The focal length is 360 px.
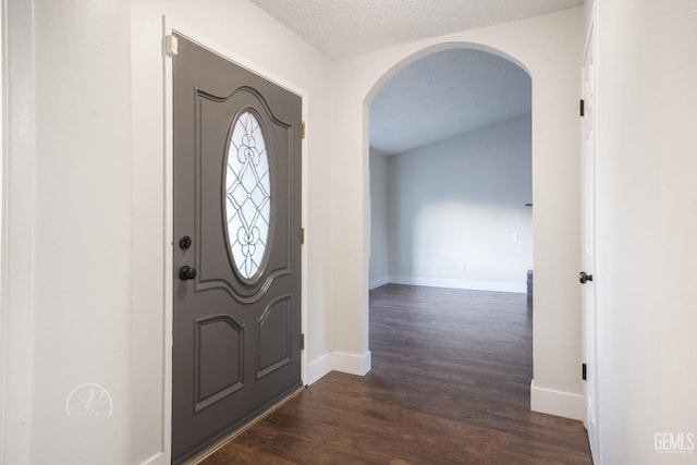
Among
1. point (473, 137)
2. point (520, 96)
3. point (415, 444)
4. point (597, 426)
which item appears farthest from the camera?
point (473, 137)

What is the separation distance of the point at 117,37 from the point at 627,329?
1616 mm

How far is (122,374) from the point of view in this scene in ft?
3.18

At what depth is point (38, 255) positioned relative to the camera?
81cm

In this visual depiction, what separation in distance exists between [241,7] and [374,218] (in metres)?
5.13

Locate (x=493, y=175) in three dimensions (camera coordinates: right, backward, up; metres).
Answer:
(2.68, -6.60, 1.04)

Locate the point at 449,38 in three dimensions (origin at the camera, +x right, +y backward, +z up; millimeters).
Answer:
(725, -2576, 1395)

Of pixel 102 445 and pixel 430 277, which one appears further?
pixel 430 277

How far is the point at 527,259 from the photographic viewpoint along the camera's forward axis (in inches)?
246

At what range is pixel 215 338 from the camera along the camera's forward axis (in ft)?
6.29

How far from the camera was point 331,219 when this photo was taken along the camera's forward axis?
2996mm

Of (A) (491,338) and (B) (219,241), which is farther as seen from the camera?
(A) (491,338)

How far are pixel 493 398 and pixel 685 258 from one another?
2176 millimetres

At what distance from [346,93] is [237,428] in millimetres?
2525

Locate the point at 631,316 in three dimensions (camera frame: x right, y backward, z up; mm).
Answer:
(779, -987, -231)

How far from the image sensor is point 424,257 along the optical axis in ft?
23.5

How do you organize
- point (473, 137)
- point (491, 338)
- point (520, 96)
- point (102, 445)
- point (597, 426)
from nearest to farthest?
point (102, 445) → point (597, 426) → point (491, 338) → point (520, 96) → point (473, 137)

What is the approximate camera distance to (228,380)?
78.4 inches

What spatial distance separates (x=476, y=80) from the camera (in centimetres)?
431

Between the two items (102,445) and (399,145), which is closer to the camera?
(102,445)

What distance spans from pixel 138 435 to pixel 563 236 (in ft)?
8.23

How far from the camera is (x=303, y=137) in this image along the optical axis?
263 cm

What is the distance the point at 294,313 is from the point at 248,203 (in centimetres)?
89
